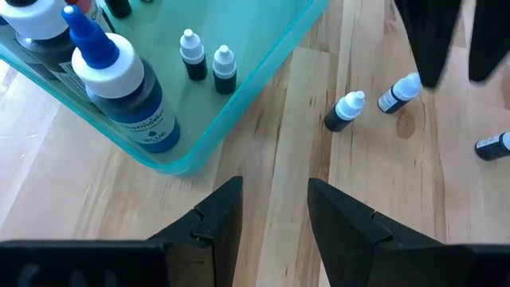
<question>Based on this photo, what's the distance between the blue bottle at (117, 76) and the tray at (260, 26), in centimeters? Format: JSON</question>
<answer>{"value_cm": 17.1}</answer>
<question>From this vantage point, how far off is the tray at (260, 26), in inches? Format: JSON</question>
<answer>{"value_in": 9.9}</answer>
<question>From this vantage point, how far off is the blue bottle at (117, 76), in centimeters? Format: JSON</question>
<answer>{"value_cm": 11.8}</answer>
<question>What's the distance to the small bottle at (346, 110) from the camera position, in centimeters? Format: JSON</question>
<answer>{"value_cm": 19.1}</answer>
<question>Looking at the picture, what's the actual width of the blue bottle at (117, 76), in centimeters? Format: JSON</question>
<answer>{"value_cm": 3.3}</answer>
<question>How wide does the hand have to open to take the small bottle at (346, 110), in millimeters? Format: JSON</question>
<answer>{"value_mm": 17}</answer>
